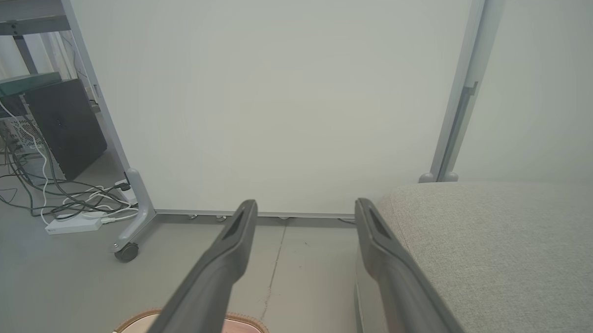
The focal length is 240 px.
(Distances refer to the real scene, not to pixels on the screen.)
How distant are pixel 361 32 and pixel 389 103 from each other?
0.189 metres

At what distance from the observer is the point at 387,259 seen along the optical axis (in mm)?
73

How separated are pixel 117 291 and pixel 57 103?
1188mm

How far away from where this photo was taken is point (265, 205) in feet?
2.718

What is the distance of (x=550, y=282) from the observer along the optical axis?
228mm

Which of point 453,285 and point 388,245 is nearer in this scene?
point 388,245

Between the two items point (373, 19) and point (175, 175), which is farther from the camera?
point (175, 175)

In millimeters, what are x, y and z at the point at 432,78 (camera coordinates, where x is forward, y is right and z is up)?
(620, 347, 225)

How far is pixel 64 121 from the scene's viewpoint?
1307mm

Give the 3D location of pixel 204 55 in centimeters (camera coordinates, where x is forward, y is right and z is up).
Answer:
(63.7, -23.1, 28.0)

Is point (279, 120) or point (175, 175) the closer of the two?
point (279, 120)

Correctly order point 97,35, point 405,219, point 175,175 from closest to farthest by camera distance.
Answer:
1. point 405,219
2. point 97,35
3. point 175,175

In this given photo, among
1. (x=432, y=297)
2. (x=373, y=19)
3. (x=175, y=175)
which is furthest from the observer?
(x=175, y=175)

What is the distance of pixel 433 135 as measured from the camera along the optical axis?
68.4 cm

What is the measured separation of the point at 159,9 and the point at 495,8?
0.778 meters

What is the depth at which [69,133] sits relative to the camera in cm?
133.2

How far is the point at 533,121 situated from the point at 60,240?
5.174 ft

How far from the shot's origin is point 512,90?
2.008 ft

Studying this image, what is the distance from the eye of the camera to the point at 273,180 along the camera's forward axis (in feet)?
2.586

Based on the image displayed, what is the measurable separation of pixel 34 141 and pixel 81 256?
744mm

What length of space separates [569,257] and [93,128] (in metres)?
2.142

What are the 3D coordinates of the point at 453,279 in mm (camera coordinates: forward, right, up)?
(260, 181, -130)

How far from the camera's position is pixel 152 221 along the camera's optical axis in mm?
941
